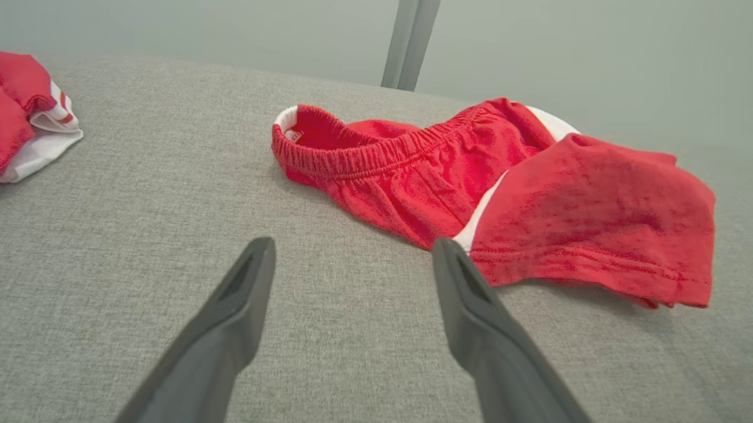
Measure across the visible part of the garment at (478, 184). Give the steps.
Physical span ≈ 24.4 cm
Endpoints: (278, 118), (710, 262)
Apparent span = √((710 − 278)² + (262 − 118)²) = 455 px
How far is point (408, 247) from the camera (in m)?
0.220
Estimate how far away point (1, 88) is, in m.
0.215
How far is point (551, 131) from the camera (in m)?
0.254
